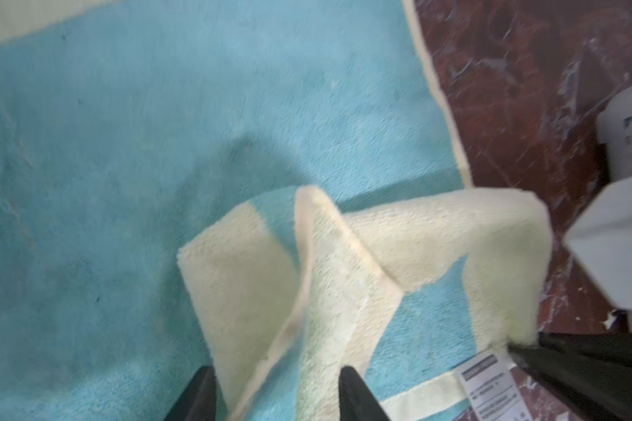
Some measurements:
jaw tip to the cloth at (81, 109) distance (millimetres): 124
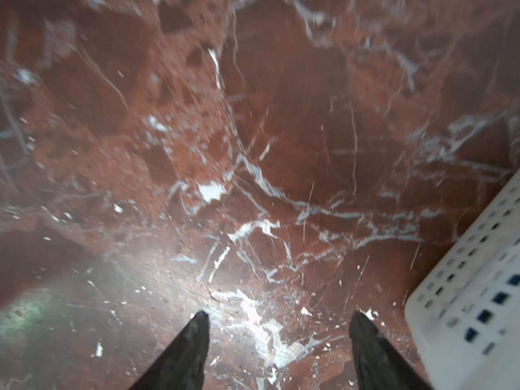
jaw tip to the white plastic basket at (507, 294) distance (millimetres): 112
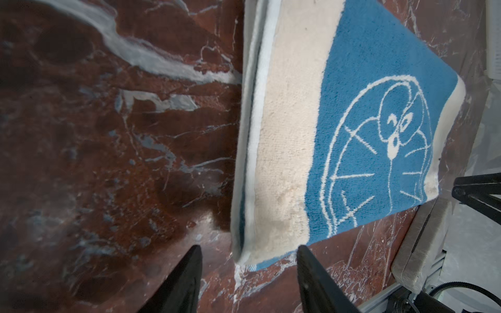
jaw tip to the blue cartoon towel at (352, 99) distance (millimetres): 128
